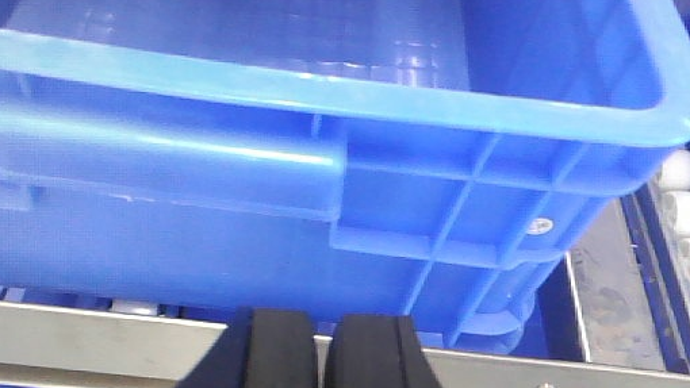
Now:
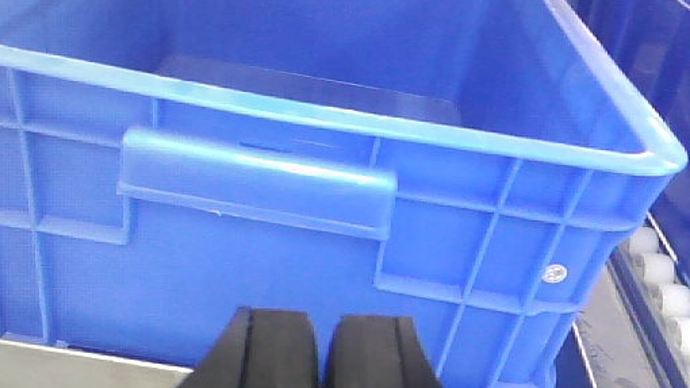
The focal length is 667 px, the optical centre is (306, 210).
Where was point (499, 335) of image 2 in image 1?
[473, 279]
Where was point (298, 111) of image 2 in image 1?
[211, 81]
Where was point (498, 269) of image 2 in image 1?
[472, 225]
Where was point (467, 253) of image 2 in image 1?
[436, 212]
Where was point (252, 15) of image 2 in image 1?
out of view
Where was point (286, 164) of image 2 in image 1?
[203, 145]
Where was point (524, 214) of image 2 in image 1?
[504, 182]
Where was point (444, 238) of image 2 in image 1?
[408, 200]
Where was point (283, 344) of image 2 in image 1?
on the gripper
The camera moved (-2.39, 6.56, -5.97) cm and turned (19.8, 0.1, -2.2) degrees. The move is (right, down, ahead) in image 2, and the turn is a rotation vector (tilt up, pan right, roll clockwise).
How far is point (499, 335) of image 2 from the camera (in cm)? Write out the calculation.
Match in image 1: (473, 279)
Lens distortion: small
Corrected for the turn = (473, 279) rotated by (-19.8, -0.1, 2.2) degrees = (482, 538)
Shift in y = 538 - 335 = 203 px
Pixels from centre = 538 - 210 = 328 px
Depth = (focal length × move down - pixels from centre × move ahead) / shift = (667 × 6.56 - 328 × (-5.97)) / 203 = (4375.52 - (-1958.16)) / 203 = 6333.68 / 203 = 31.2 cm
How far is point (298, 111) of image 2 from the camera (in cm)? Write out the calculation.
Match in image 1: (211, 81)
Lens distortion: small
Corrected for the turn = (211, 81) rotated by (-19.8, -0.1, 2.2) degrees = (211, 310)
Shift in y = 310 - 111 = 199 px
Pixels from centre = 310 - 210 = 100 px
Depth = (focal length × move down - pixels from centre × move ahead) / shift = (667 × 6.56 - 100 × (-5.97)) / 199 = (4375.52 - (-597)) / 199 = 4972.52 / 199 = 25.0 cm
